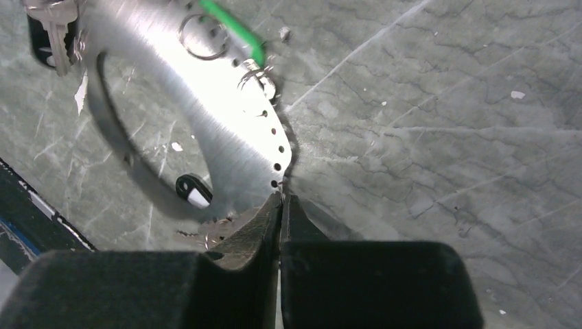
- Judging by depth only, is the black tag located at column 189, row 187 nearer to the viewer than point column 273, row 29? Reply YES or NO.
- NO.
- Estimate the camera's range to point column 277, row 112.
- 5.9 inches.
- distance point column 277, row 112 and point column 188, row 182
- 3.0 inches.
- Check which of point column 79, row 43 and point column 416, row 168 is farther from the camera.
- Point column 79, row 43.
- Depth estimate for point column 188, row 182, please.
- 7.3 inches.
